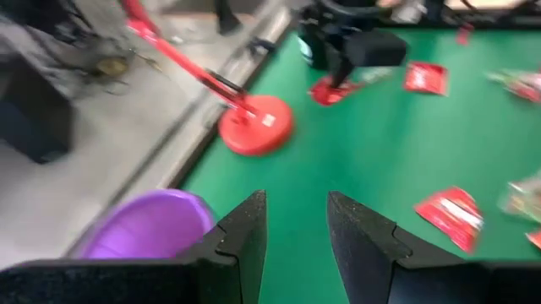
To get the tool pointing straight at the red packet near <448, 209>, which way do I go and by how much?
23.2 cm right, 14.5 cm down.

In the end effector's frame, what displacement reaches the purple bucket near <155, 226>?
17.1 cm left, 16.4 cm down, 21.8 cm forward.

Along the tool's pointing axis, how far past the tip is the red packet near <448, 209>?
23.2 cm.

